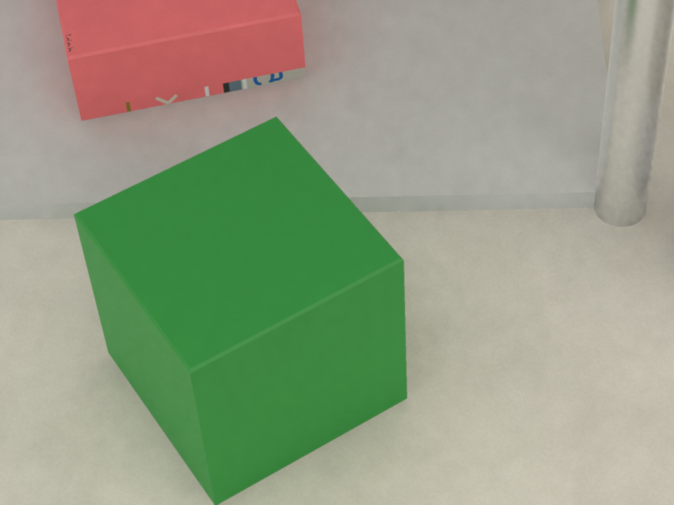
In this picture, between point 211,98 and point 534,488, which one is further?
point 211,98

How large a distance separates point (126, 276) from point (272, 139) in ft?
0.194

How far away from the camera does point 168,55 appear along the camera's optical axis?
0.533m

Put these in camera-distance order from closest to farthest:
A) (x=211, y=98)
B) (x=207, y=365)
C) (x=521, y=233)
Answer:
(x=207, y=365) → (x=521, y=233) → (x=211, y=98)

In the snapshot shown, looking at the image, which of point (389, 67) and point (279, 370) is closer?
point (279, 370)

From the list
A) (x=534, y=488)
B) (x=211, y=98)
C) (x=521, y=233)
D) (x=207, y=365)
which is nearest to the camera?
(x=207, y=365)

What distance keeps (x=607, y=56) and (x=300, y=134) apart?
0.358ft

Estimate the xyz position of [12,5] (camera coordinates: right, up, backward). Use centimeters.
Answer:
(-11.2, 8.5, -58.3)

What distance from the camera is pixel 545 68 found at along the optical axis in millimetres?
552

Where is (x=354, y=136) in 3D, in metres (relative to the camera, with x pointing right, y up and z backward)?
(0.005, 0.037, -0.536)

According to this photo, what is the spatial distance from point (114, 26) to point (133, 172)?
4.7 centimetres

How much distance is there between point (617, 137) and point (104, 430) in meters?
0.169

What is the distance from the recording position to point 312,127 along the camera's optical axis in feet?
1.770

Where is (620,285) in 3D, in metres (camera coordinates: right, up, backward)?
(0.084, -0.010, -0.502)

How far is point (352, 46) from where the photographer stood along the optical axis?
56.3cm

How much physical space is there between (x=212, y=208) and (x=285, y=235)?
0.022 metres

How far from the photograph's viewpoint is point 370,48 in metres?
0.562

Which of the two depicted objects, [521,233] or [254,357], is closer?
[254,357]

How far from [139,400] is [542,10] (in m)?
0.197

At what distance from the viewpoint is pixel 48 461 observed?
471mm

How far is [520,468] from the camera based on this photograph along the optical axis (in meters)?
0.462

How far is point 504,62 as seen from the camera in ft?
1.820

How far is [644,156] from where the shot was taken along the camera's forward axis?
49.4 cm
